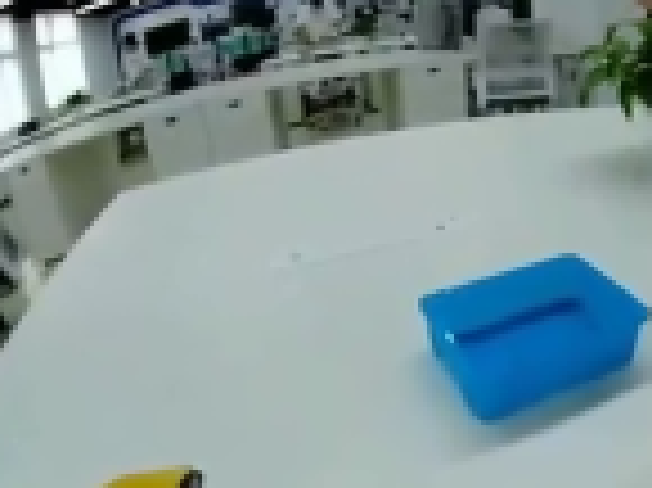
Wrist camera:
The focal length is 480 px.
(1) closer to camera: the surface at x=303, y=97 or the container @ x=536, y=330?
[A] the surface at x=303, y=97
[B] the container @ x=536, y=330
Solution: B
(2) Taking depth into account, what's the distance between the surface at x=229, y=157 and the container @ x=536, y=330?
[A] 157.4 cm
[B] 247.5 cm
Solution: B
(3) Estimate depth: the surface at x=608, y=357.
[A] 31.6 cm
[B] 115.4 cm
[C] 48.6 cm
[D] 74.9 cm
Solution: A
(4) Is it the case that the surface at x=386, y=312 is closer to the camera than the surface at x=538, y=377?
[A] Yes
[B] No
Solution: B
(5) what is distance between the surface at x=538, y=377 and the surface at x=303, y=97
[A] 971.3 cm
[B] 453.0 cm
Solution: B
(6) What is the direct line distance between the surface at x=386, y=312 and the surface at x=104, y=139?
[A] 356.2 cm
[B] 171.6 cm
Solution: A
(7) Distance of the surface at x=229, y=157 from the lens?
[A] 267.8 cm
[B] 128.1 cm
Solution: A
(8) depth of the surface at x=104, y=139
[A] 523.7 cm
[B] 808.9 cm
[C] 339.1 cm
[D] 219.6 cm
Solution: C
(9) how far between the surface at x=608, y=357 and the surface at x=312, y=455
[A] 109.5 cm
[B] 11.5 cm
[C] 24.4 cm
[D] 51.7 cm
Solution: C
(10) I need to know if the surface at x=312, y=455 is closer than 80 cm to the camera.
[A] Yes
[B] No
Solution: A
